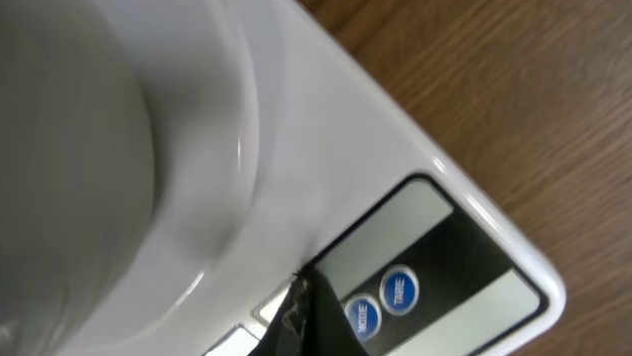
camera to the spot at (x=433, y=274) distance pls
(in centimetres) 9.1cm
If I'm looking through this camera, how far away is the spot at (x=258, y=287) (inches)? 3.9in
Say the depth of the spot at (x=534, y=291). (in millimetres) 89mm
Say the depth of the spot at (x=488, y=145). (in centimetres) 10.0cm
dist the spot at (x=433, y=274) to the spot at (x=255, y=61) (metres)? 0.075m
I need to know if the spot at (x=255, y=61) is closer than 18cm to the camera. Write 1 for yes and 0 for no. 1
